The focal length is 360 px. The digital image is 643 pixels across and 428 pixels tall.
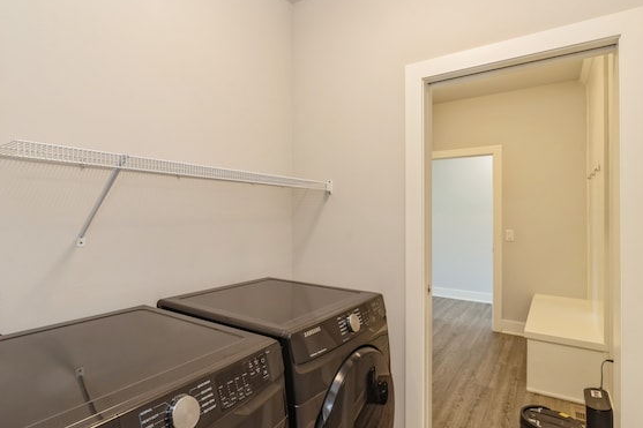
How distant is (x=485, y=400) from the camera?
8.55 feet

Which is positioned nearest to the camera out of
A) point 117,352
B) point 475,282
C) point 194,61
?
point 117,352

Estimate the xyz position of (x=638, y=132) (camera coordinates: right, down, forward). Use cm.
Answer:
(115, -30, 136)

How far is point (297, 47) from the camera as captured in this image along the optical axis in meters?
2.24

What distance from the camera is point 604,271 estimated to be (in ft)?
8.13

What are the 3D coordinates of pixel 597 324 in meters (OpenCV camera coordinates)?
(2.17, 0.87, 2.92)

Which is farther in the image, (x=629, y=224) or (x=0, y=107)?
(x=629, y=224)

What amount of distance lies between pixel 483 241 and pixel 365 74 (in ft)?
13.7

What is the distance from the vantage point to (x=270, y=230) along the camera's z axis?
2.10 m

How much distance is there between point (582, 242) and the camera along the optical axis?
12.2 ft

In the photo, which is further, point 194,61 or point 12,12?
point 194,61

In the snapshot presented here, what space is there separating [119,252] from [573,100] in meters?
4.28

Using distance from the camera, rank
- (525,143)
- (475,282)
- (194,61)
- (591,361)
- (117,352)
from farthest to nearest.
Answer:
(475,282)
(525,143)
(591,361)
(194,61)
(117,352)

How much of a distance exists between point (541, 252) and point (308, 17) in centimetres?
338

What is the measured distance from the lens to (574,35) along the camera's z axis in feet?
4.81

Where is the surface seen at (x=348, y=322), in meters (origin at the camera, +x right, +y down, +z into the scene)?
(0.09, 0.38, 1.24)

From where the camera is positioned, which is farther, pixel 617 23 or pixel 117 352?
pixel 617 23

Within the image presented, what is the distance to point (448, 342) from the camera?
375 centimetres

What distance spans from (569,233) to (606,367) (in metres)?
1.68

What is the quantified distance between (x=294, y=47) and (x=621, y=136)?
1733 mm

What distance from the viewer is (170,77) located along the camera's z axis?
5.02 ft

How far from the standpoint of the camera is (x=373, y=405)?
1.29m

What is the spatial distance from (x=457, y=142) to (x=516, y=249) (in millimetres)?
1389
